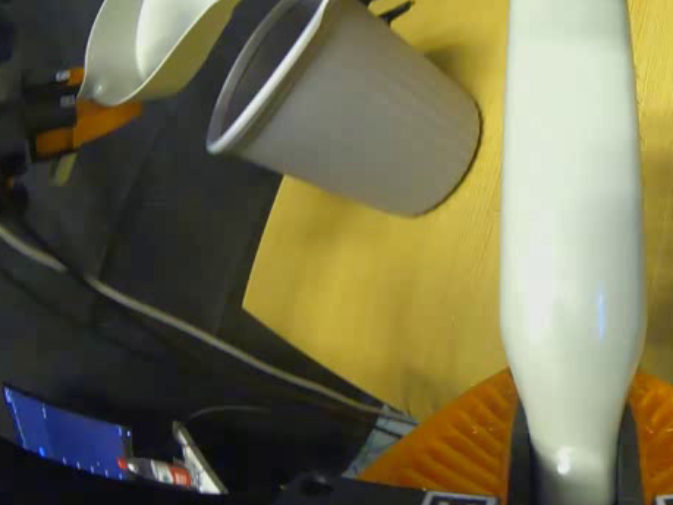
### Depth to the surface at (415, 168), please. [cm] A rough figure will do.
approximately 47 cm

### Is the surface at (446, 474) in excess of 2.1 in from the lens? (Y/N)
Y

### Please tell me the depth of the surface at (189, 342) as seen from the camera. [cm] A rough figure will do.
approximately 125 cm

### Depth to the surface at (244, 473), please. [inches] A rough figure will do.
approximately 53 in

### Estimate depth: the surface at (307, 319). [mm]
approximately 746 mm

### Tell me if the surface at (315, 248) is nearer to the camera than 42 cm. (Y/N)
N

